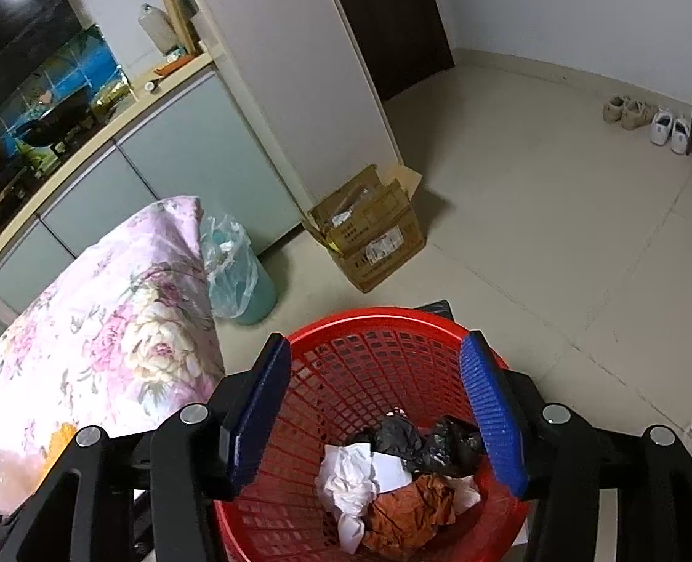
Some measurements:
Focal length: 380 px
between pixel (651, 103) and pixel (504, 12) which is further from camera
Pixel (504, 12)

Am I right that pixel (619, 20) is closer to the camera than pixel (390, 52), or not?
Yes

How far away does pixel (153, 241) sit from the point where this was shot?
44 cm

